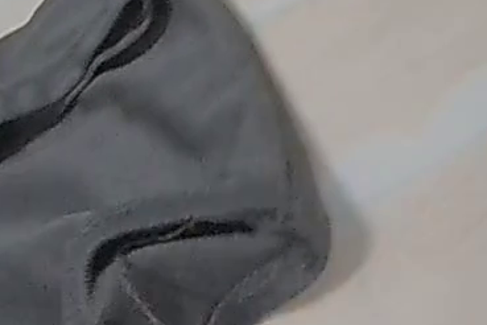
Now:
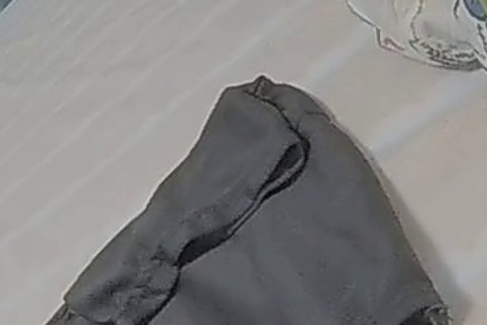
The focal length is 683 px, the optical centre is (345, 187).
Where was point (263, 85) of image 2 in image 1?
out of view
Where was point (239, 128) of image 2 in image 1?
out of view
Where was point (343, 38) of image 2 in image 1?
out of view
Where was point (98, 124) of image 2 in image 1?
out of view
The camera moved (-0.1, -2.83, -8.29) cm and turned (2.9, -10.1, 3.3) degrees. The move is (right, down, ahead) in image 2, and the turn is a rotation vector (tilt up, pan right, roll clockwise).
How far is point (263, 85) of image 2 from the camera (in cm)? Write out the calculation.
Match in image 1: out of view, so can't triangulate
Estimated depth ≈ 35.7 cm
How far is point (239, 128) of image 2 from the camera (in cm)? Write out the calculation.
Match in image 1: out of view, so can't triangulate
Estimated depth ≈ 33.3 cm
